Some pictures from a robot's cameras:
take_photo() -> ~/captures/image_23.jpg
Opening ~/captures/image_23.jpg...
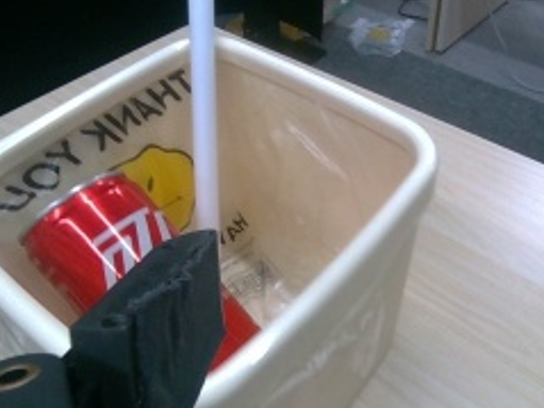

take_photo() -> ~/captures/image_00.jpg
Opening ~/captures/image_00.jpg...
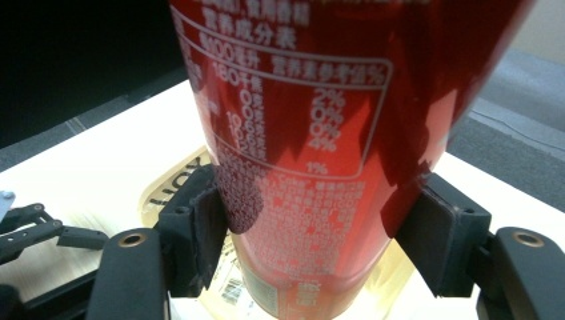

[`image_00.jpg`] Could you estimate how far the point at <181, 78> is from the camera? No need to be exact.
150 cm.
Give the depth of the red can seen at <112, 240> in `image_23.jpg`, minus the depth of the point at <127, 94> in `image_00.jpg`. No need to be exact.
-112 cm.
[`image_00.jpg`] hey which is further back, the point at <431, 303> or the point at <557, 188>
The point at <557, 188>.
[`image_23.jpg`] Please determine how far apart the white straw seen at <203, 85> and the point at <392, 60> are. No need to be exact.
158 cm.
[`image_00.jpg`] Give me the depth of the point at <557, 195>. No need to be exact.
112 cm.
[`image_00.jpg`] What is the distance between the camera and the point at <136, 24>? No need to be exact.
118 cm.
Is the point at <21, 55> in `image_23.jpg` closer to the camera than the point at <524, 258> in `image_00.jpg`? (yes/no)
No.
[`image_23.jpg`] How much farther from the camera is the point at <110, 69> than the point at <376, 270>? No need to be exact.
37 cm.
